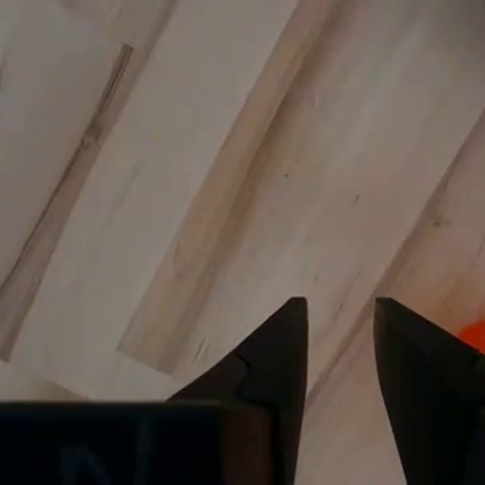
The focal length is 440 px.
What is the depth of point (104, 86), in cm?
17.7
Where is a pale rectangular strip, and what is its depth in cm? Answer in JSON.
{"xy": [218, 34], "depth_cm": 17.7}
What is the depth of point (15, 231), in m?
0.19
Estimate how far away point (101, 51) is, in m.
0.17
